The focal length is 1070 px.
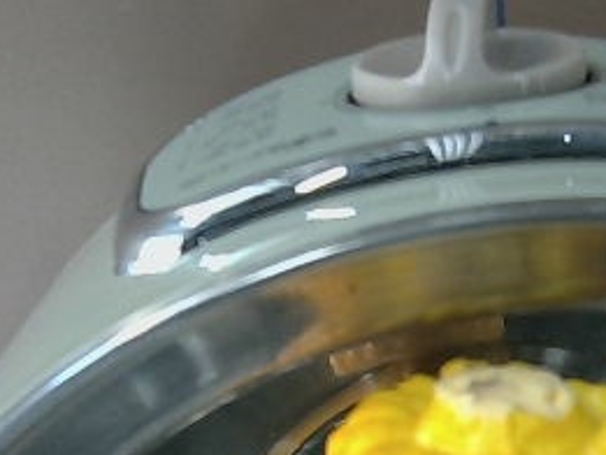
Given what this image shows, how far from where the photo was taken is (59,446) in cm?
14.8

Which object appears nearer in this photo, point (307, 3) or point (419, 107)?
point (419, 107)

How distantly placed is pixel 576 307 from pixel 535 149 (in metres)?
0.022

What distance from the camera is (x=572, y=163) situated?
143 mm

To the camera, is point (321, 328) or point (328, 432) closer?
point (321, 328)

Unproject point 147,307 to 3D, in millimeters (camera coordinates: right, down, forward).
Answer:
(-20, 11, 142)

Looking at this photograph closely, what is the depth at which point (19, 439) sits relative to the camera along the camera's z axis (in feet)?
0.480

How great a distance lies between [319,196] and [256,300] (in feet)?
0.059

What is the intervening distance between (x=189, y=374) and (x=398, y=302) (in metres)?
0.029

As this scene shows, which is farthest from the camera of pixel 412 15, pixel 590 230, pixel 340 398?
pixel 412 15

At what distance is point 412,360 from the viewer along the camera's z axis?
181 millimetres

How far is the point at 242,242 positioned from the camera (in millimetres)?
146

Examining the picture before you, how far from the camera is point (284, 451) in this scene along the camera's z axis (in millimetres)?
231

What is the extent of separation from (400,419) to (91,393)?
4.1cm

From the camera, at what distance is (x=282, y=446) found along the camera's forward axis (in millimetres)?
230

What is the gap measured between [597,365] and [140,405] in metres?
0.115

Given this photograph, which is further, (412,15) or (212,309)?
(412,15)

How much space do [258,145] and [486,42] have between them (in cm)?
3.9

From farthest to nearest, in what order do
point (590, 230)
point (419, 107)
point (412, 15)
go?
point (412, 15) > point (419, 107) > point (590, 230)

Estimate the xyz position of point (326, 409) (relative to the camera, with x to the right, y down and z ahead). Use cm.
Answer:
(0.5, 3.8, 22.5)

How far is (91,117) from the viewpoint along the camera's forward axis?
27.2 cm

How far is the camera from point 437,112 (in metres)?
0.160

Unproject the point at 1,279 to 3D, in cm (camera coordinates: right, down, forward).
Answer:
(-7.6, 1.4, 28.4)
